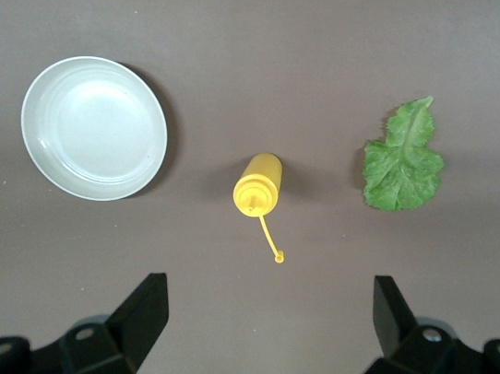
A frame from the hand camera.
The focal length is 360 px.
Q: If the arm adds an item to the left end of the row formed by the yellow squeeze bottle at column 256, row 189 and the lettuce leaf at column 400, row 170, which one does it go next to, the yellow squeeze bottle at column 256, row 189 or the lettuce leaf at column 400, row 170?
A: The yellow squeeze bottle
Q: Should someone push the lettuce leaf at column 400, row 170 leftward, as the camera sees it, to bring it within the gripper's reach?
A: Yes
